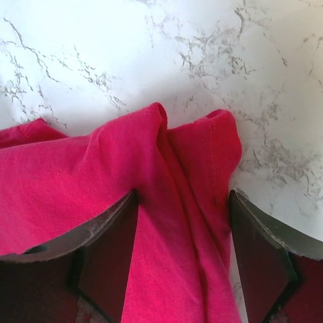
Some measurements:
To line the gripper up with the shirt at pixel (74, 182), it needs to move 6.4 centimeters left.
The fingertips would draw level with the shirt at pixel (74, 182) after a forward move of 1.1 centimeters.
